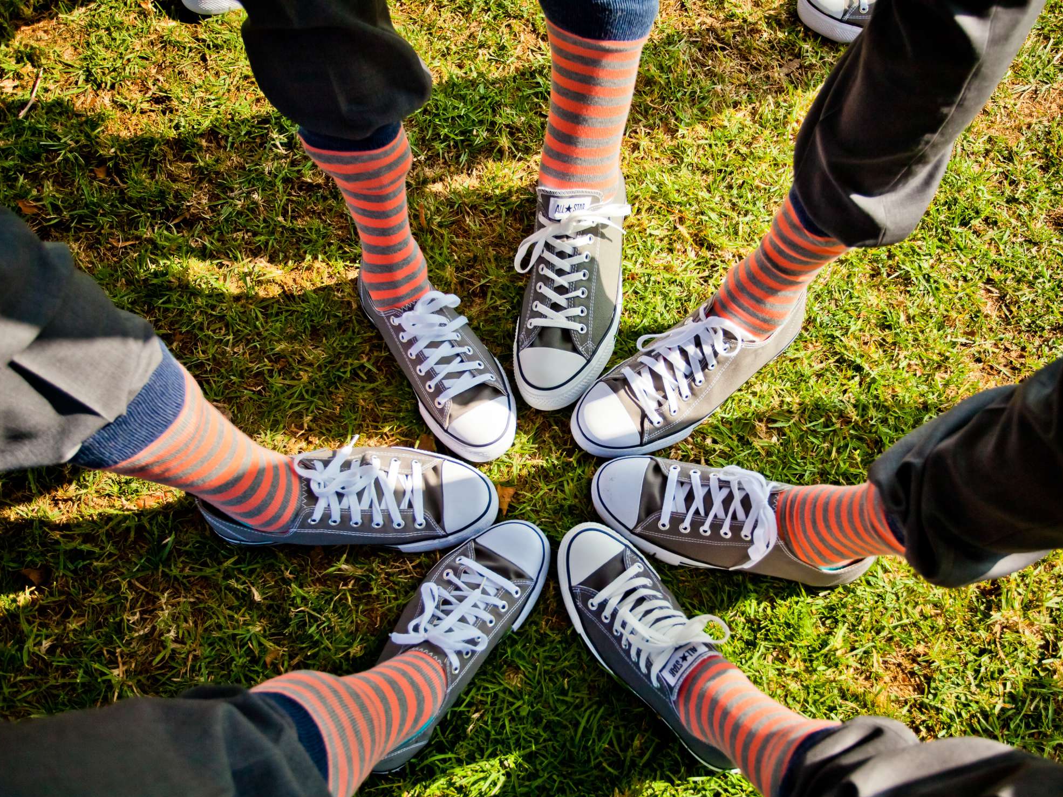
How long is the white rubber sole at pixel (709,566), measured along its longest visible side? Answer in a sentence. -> Judging from the image, the white rubber sole at pixel (709,566) is about 11.5 in long.
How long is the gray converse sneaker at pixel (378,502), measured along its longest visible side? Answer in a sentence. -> Judging from the image, the gray converse sneaker at pixel (378,502) is about 11.7 in long.
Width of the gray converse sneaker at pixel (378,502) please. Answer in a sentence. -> The gray converse sneaker at pixel (378,502) has a width of 3.9 in.
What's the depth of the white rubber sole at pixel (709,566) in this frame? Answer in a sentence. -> The camera is separated from the white rubber sole at pixel (709,566) by 34.2 in.
